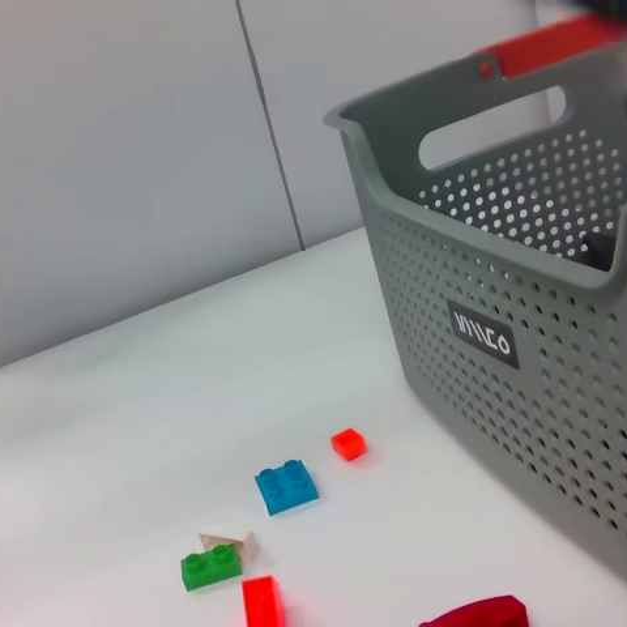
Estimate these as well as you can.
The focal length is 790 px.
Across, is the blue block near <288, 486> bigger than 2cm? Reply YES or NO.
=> YES
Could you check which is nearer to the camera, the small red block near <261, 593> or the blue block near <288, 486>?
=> The small red block
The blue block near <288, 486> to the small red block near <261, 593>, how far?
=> 10.3cm
